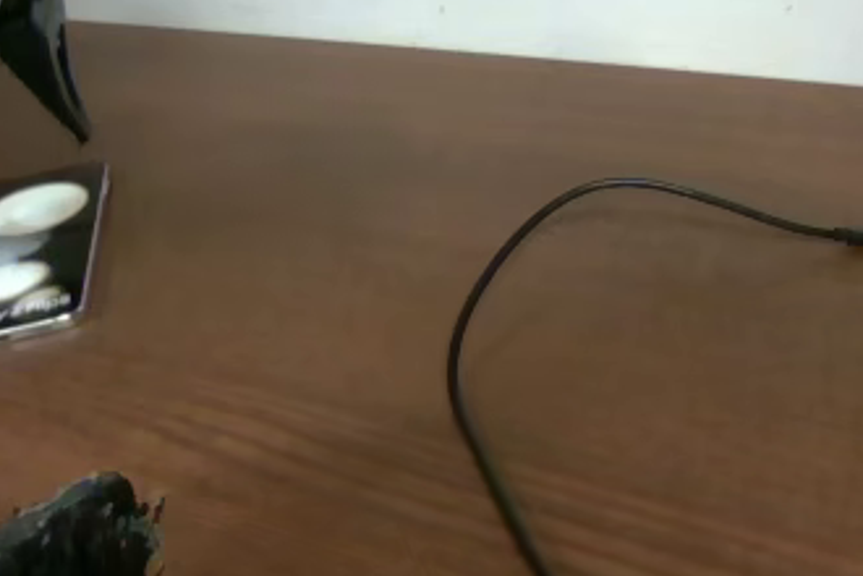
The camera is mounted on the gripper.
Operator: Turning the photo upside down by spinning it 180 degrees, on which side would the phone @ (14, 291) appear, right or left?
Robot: Right
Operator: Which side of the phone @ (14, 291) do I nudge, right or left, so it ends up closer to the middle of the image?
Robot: Left
